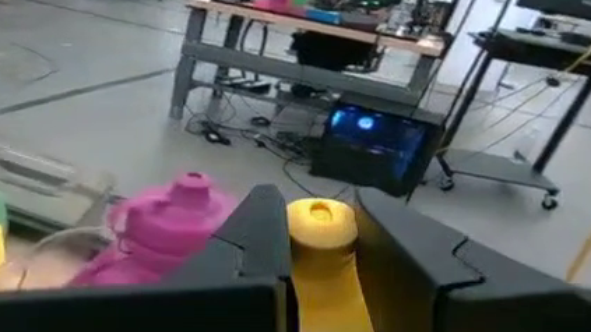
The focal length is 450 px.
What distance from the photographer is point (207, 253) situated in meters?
0.07

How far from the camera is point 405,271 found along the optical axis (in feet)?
0.25

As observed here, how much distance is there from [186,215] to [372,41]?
73.17 inches

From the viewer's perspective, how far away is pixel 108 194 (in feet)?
1.61

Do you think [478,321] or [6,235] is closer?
[478,321]

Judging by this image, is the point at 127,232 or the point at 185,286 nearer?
the point at 185,286

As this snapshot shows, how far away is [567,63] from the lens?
245.9cm

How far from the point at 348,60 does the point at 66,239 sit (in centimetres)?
195.0

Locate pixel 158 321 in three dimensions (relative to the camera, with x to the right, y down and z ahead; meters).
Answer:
(-0.010, 0.011, 0.033)

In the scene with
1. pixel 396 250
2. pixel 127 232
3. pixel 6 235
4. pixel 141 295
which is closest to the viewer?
pixel 141 295

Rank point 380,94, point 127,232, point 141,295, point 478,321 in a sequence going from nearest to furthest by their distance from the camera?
point 141,295 → point 478,321 → point 127,232 → point 380,94

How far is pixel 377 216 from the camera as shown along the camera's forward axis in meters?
0.09

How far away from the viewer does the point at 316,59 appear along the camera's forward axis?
2.23m

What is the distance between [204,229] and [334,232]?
15.7 cm

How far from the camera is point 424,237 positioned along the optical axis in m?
0.07

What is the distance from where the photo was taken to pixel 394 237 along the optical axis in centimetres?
7.8

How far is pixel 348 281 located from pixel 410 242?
0.107 feet

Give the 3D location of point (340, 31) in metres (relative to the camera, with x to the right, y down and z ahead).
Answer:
(0.192, -0.586, 1.935)

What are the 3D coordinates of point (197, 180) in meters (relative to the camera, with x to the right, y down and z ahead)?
(-0.055, 0.008, 0.252)

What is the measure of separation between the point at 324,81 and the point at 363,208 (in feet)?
7.20

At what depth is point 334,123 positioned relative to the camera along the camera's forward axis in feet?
7.51

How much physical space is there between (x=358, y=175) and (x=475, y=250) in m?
2.35
